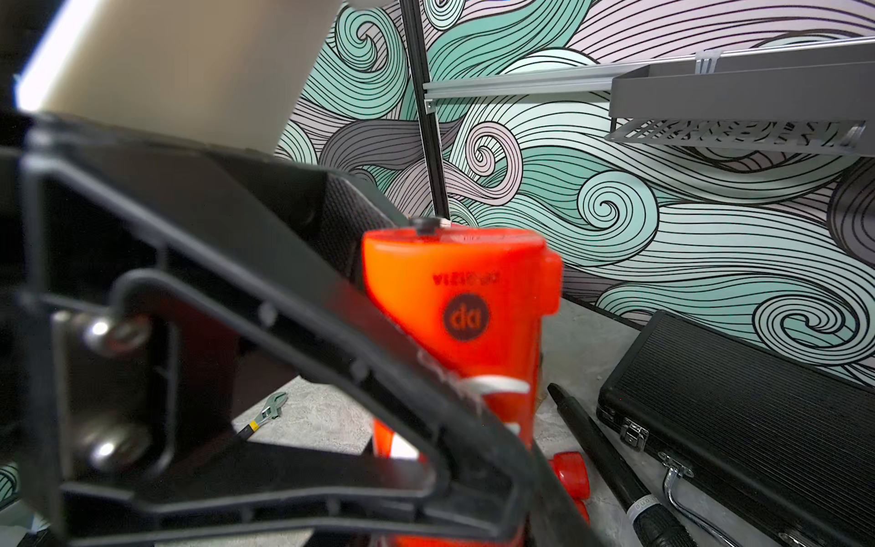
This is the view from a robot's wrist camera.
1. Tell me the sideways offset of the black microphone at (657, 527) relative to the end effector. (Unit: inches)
Right: 8.2 inches.
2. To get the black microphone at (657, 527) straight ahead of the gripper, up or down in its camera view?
Down.
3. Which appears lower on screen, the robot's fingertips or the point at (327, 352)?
The robot's fingertips.
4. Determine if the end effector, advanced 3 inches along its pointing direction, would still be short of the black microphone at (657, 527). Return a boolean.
True
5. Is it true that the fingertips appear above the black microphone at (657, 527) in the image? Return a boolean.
True.
